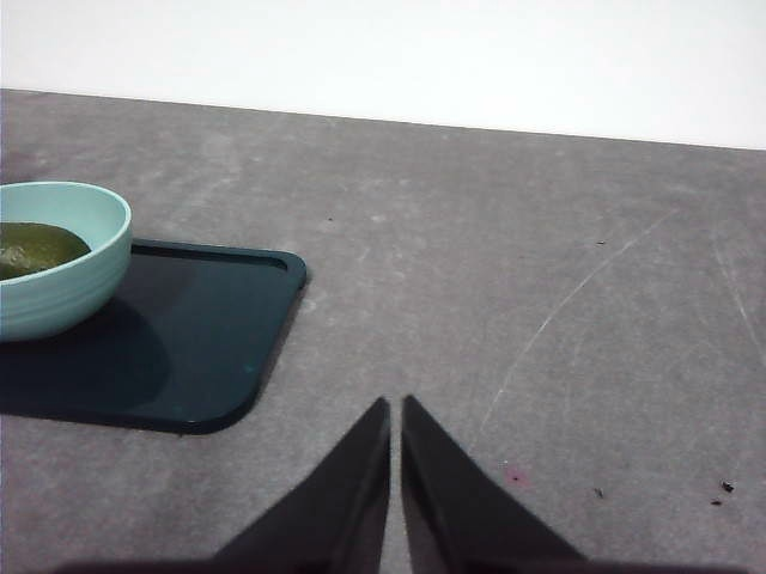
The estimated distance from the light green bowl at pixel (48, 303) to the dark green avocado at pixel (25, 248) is 42 millimetres.
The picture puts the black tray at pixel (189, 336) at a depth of 307 millimetres.
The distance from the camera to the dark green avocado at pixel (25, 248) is 285 millimetres.
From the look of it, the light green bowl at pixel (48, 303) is 266 millimetres from the camera.
